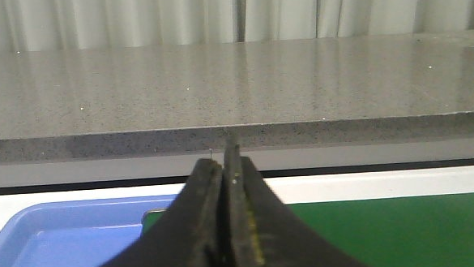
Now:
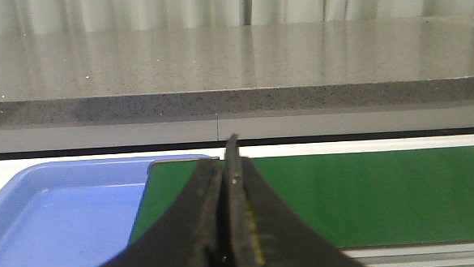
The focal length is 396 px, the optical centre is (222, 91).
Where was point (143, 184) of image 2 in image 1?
[138, 226]
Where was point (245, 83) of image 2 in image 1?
[238, 118]
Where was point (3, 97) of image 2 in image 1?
out of view
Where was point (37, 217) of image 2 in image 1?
[33, 265]
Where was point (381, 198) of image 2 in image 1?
[370, 256]
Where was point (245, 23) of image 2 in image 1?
[239, 40]
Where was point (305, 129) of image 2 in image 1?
[298, 162]
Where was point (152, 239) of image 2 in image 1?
on the gripper
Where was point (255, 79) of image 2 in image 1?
[249, 112]
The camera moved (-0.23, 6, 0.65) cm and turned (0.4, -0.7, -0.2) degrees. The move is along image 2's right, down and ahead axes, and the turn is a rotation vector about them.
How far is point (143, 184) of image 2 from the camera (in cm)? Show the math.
In image 1: (138, 226)
Lens distortion: small
With the camera's turn undone = (138, 226) rotated by (-0.4, 0.7, 0.2) degrees = (142, 228)
Shift in y = 228 - 184 = 44 px
Pixels from centre = 228 - 91 = 137 px
Depth = (focal length × move down - pixels from centre × move ahead) / shift = (396 × 6 - 137 × 0.65) / 44 = (2376 - 89.05) / 44 = 2286.95 / 44 = 52.0 cm
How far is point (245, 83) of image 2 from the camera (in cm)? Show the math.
In image 1: (238, 118)
Lens distortion: small
With the camera's turn undone = (238, 118) rotated by (-0.4, 0.7, 0.2) degrees = (243, 121)
Shift in y = 121 - 83 = 38 px
Pixels from centre = 121 - 91 = 30 px
Depth = (focal length × move down - pixels from centre × move ahead) / shift = (396 × 6 - 30 × 0.65) / 38 = (2376 - 19.5) / 38 = 2356.5 / 38 = 62.0 cm
